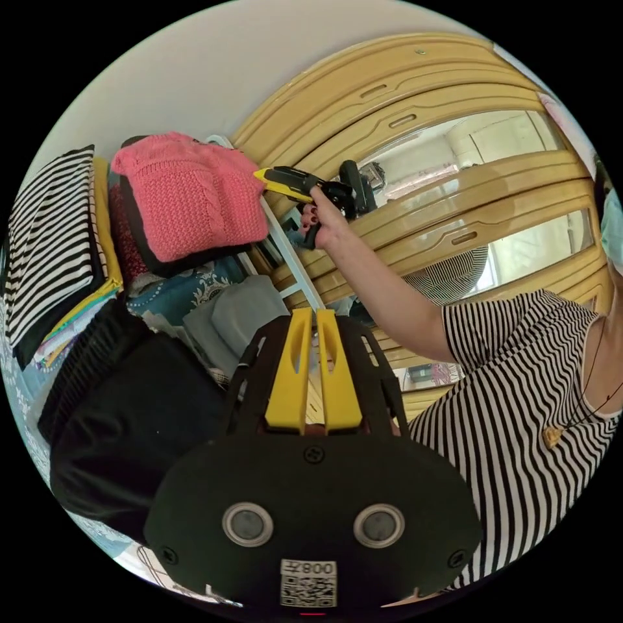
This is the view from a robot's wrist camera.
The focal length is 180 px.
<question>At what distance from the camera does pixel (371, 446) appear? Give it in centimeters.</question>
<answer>about 4.8 cm</answer>
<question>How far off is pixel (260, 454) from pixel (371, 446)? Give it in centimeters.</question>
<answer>about 3.5 cm</answer>
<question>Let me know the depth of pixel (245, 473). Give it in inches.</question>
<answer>about 1.6 in</answer>
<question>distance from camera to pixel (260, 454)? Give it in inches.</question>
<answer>about 1.8 in</answer>
